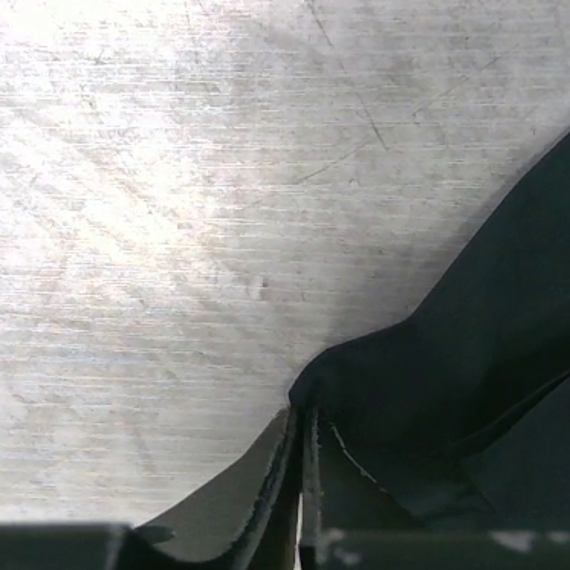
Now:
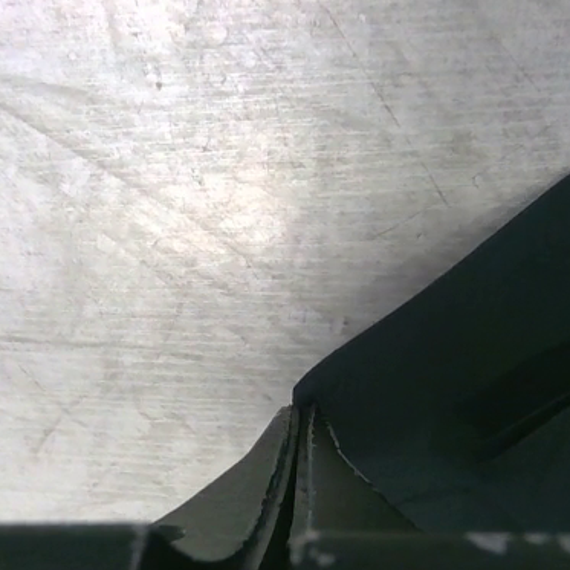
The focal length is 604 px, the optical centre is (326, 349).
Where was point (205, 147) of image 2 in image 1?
[98, 59]
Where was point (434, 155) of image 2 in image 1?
[371, 84]
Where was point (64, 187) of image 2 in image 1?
out of view
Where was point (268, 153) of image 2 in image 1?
[175, 71]
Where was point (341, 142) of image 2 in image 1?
[264, 63]
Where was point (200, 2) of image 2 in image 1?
out of view
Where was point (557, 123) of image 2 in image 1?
[506, 54]
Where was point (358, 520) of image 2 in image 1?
on the gripper
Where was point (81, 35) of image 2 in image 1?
out of view
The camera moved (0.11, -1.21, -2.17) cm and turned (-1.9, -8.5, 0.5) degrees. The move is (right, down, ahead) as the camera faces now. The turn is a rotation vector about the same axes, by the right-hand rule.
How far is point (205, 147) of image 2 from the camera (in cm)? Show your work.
Match in image 1: (98, 59)
Lens distortion: small
Without the rotation = (98, 59) rotated by (1.9, 8.5, -0.5) degrees = (190, 49)
Shift in y = 49 - 147 = -98 px
Pixels from centre = 49 - 349 = -300 px
Depth = (focal length * move down - pixels from centre * move ahead) / shift = (604 * (-1.21) - (-300) * (-2.17)) / (-98) = (-730.84 - 651) / (-98) = -1381.84 / (-98) = 14.1 cm
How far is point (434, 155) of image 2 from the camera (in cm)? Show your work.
Match in image 1: (371, 84)
Lens distortion: small
Without the rotation = (371, 84) rotated by (1.9, 8.5, -0.5) degrees = (462, 53)
Shift in y = 53 - 155 = -102 px
Pixels from centre = 53 - 349 = -296 px
Depth = (focal length * move down - pixels from centre * move ahead) / shift = (604 * (-1.21) - (-296) * (-2.17)) / (-102) = (-730.84 - 642.32) / (-102) = -1373.16 / (-102) = 13.5 cm
